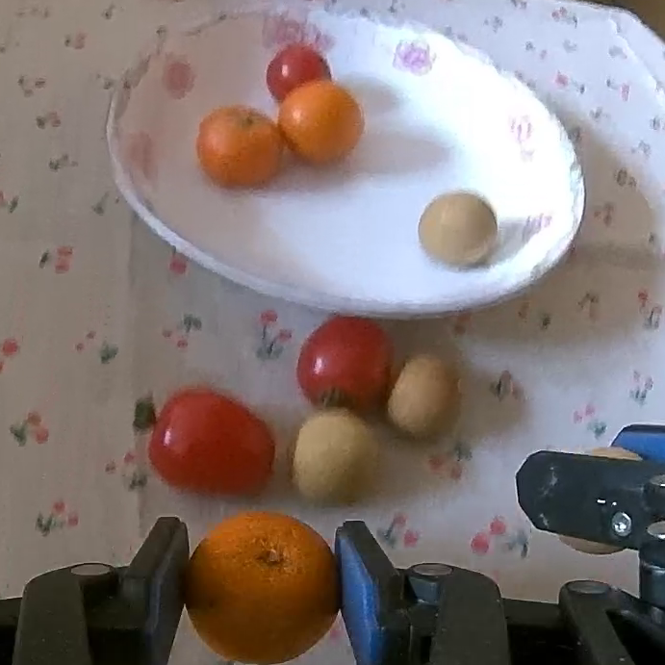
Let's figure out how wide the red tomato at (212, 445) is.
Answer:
Looks like 3.5 centimeters.
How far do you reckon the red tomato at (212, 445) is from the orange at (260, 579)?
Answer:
It comes to 6.4 centimeters.
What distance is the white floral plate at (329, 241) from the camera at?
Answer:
Depth: 26.1 centimeters.
